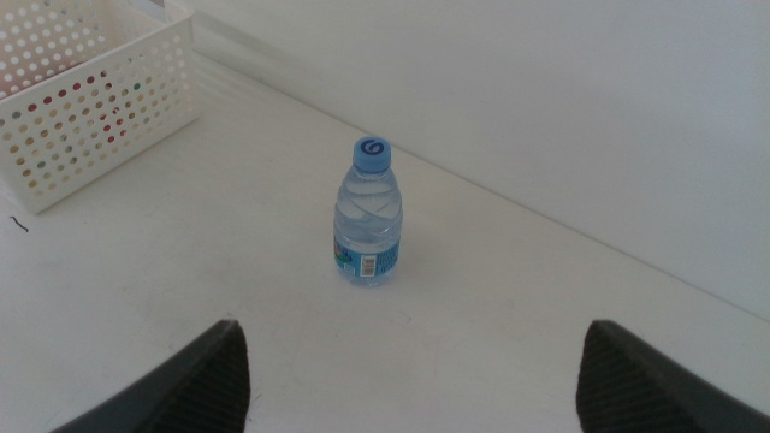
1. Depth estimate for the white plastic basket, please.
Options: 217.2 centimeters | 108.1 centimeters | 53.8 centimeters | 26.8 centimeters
53.8 centimeters
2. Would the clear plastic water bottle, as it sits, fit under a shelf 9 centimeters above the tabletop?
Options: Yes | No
No
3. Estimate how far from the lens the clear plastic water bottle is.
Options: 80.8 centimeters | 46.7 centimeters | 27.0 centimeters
46.7 centimeters
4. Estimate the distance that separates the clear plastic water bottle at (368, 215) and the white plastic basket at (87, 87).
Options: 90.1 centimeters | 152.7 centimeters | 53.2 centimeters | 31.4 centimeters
31.4 centimeters
